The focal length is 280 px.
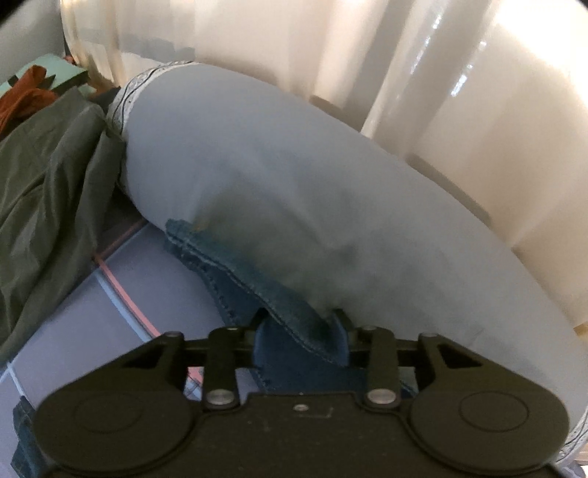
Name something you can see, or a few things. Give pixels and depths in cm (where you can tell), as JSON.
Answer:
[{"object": "teal box", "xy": [59, 70]}, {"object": "long pale blue pillow", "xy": [294, 191], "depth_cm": 15.0}, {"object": "rust cloth", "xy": [26, 103]}, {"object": "dark green garment", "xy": [44, 184]}, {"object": "plaid bed sheet", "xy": [74, 331], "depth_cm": 18.9}]

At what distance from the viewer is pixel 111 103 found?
0.180 m

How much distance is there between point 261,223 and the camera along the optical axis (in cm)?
16.2

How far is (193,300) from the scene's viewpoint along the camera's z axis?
0.239 meters

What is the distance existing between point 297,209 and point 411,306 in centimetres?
8.3

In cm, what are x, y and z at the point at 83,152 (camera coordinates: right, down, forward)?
(-18.3, -8.4, 16.6)

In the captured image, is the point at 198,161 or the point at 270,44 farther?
the point at 270,44

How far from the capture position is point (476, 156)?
167mm

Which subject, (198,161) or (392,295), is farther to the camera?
(198,161)

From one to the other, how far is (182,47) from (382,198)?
306 millimetres

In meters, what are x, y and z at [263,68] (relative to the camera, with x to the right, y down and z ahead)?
(-0.033, -0.170, 0.211)

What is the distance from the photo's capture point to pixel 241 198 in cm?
16.2

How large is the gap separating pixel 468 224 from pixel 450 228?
0.055 ft

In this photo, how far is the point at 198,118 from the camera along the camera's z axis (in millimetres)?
159

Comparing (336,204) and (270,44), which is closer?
(336,204)

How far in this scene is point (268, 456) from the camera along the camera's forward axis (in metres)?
0.041

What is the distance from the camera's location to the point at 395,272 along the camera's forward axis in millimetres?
140

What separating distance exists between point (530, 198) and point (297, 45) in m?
0.225
